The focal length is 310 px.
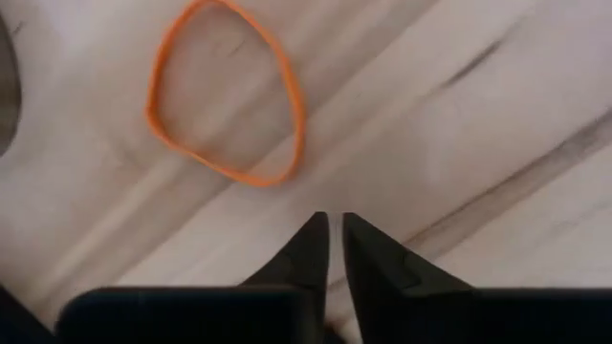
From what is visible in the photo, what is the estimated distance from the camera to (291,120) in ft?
0.347

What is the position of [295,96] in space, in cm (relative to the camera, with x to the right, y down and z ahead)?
(-0.4, -2.6, 10.3)

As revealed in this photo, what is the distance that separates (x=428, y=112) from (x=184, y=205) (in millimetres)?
94

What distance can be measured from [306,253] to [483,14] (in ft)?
0.285

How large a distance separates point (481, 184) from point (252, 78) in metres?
0.084

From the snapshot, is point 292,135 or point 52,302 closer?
point 292,135

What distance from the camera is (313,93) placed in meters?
0.103

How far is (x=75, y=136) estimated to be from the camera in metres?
0.118

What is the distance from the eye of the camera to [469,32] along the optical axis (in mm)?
93

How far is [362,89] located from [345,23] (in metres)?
0.021

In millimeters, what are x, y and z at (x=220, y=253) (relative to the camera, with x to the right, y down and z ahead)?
(-34, 31, 121)

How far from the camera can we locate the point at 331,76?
101mm

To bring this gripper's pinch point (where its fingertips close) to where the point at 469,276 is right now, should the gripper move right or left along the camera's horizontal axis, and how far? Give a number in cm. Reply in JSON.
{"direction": "right", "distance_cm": 4.7}

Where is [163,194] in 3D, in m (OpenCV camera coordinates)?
(-0.055, 0.008, 0.118)

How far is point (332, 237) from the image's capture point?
113mm

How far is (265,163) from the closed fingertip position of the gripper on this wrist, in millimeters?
34

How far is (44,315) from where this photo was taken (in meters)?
0.139

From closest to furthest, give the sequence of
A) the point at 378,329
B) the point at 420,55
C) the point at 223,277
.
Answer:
the point at 378,329 < the point at 420,55 < the point at 223,277

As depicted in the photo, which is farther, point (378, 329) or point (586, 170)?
point (586, 170)

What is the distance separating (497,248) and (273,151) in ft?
0.278

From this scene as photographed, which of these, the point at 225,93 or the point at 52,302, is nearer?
the point at 225,93

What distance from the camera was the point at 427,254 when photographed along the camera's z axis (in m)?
0.110

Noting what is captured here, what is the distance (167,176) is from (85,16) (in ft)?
0.203

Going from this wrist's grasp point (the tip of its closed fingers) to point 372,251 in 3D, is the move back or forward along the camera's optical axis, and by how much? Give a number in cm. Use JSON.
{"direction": "back", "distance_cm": 3.5}

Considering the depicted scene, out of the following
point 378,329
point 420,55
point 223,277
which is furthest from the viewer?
point 223,277

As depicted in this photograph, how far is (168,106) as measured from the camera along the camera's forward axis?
11.0cm

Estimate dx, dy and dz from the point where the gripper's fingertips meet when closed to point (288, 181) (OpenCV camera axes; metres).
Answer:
(-0.017, -0.017, 0.001)
